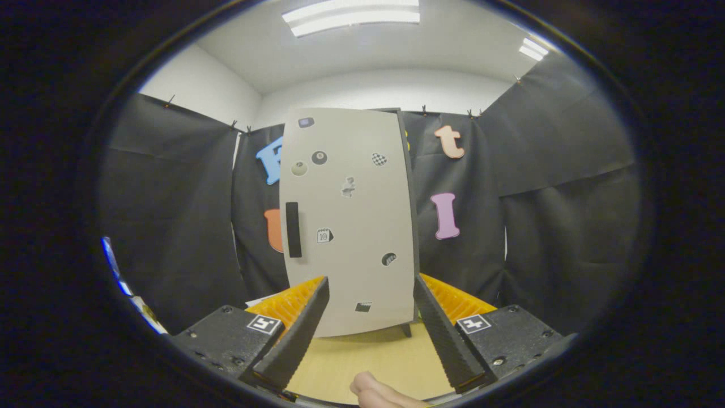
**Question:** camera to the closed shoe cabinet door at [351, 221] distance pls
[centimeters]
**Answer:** About 49 centimeters.

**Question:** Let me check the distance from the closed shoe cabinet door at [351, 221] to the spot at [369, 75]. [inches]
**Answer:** About 93 inches.

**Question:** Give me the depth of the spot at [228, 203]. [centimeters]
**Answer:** About 101 centimeters.

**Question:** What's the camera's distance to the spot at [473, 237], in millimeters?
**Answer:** About 1047 millimeters.

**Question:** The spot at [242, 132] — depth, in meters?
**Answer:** About 1.12 meters.

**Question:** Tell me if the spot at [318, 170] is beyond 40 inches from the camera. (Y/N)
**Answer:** N.

